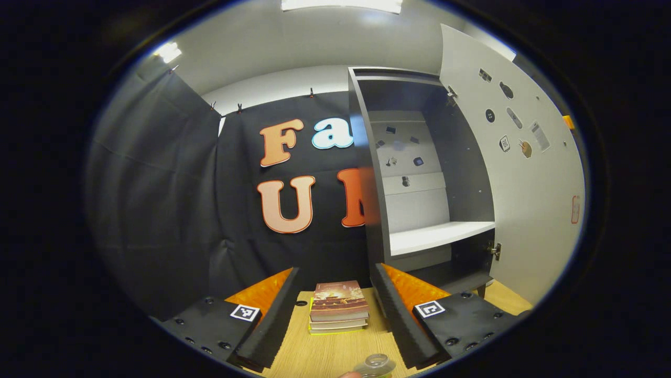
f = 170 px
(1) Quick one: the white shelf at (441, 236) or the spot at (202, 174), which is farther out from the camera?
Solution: The spot at (202, 174).
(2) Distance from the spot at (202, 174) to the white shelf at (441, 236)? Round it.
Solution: Roughly 107 cm.
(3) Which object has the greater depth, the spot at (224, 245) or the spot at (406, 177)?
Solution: The spot at (224, 245).
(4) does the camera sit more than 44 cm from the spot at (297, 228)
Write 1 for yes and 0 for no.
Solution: 1
